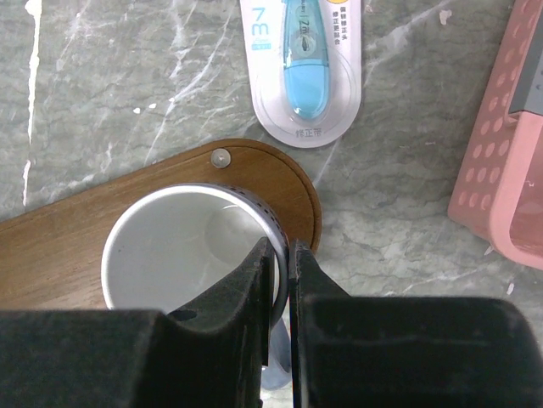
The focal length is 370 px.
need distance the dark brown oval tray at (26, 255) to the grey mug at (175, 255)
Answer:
119 millimeters.
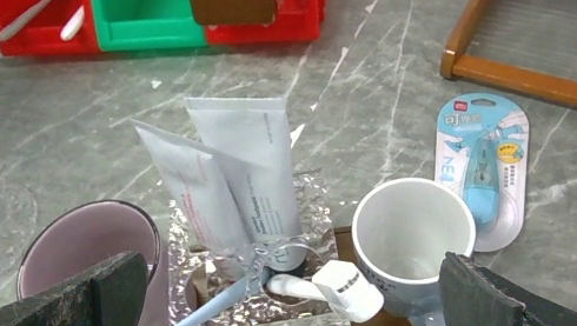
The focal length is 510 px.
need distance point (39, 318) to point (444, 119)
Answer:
427 millimeters.
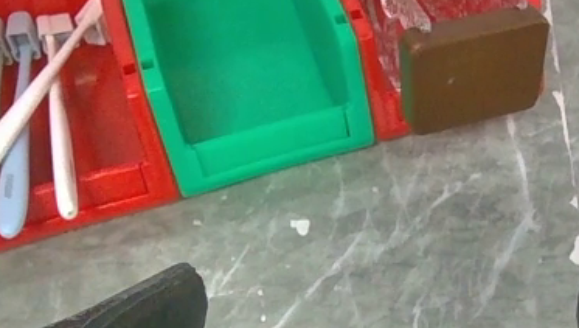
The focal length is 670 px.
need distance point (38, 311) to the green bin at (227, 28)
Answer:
223 millimeters.
